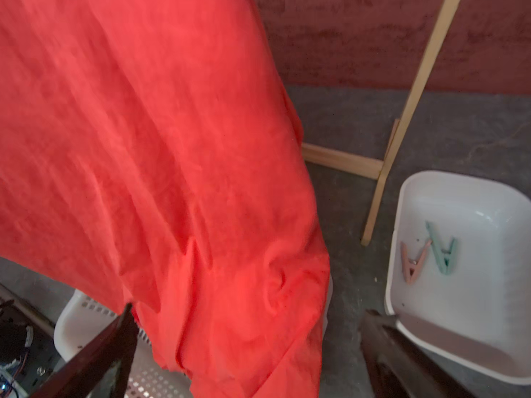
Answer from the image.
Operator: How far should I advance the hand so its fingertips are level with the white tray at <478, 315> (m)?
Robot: 0.168
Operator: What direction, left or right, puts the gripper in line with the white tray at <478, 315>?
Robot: right
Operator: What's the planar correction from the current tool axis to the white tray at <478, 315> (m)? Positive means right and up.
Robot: [0.323, -0.210]
